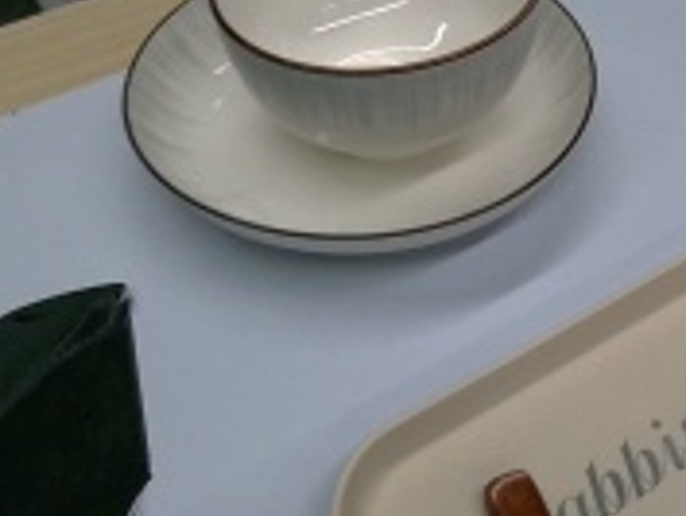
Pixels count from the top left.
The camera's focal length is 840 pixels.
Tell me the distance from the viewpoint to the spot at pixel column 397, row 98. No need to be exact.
267 mm
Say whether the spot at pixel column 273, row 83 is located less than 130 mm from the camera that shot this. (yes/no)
No
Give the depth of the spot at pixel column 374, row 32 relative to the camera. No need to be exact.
339 mm
